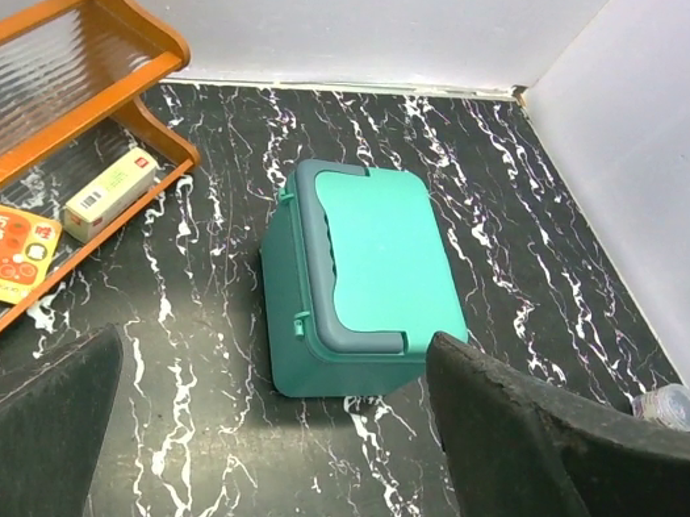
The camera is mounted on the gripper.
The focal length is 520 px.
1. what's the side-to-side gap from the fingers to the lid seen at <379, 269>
3.7 in right
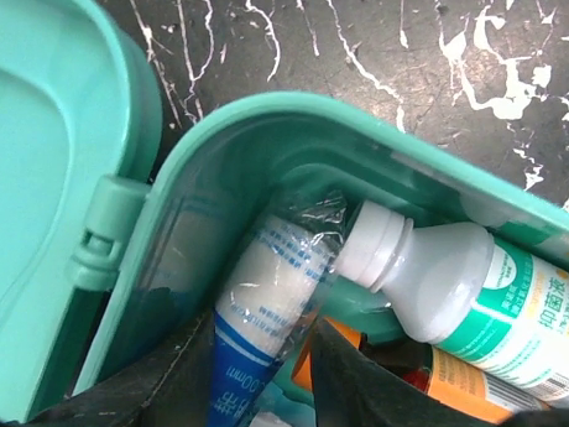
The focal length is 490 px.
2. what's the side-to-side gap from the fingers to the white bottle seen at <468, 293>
2.6 in right
